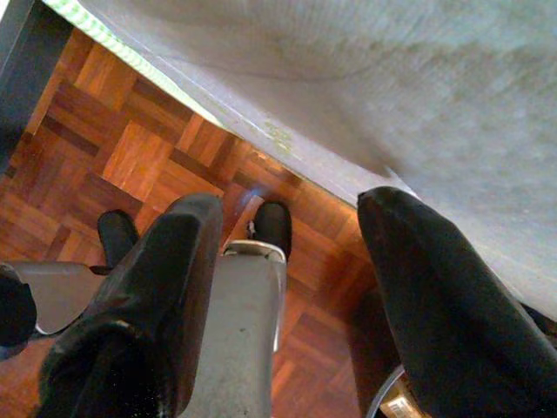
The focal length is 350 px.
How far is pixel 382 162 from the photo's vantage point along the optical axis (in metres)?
0.11

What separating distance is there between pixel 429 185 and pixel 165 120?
0.64m

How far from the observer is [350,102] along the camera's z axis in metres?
0.08

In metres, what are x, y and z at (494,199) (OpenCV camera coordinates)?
(0.049, -0.002, 0.078)

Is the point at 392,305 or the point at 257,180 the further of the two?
the point at 257,180

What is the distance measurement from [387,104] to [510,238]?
6.4cm

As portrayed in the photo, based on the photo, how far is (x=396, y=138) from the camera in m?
0.08

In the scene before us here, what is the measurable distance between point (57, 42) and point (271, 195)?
0.49m

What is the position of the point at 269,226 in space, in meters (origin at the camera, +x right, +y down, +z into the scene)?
(-0.014, 0.034, 0.621)

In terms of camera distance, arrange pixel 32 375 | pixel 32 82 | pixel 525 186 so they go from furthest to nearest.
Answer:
pixel 32 375 > pixel 32 82 > pixel 525 186

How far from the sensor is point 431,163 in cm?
8.1

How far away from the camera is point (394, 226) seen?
0.08m

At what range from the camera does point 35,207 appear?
725 mm

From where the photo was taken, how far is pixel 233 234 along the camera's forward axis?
2.305ft

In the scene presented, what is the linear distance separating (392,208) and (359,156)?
0.04 m

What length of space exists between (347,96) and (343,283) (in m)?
0.65

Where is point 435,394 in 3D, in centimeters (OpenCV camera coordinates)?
(3.0, 3.5, 6.6)

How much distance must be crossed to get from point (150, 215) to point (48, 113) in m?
0.28

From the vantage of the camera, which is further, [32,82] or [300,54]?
[32,82]

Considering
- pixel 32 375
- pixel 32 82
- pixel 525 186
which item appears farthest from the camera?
pixel 32 375

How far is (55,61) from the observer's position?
665 millimetres

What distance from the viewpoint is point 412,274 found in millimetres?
71

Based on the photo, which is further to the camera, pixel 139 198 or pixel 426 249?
pixel 139 198
